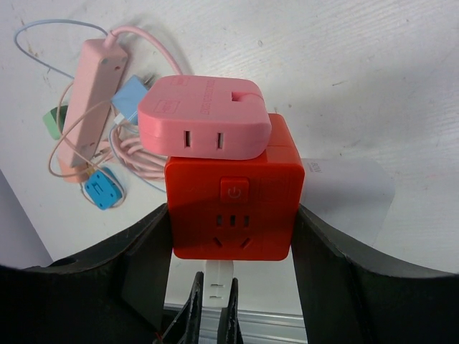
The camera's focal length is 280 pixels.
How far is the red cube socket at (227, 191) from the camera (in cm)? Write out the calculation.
Real size: about 5.8 cm
Endpoints: (168, 197), (302, 184)
Apparent size = sqrt((302 - 168)^2 + (197 - 184)^2) = 135 px
Distance from the camera = focal length * real size / apparent size = 280 * 5.8 / 135 = 12.0 cm
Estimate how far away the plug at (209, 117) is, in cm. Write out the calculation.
Real size: about 5.0 cm
Endpoints: (138, 113), (269, 121)
Apparent size = sqrt((269 - 138)^2 + (121 - 113)^2) = 131 px
Distance from the camera = focal length * real size / apparent size = 280 * 5.0 / 131 = 10.7 cm
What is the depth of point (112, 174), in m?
0.44
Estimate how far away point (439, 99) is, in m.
0.22
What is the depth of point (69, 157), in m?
0.40
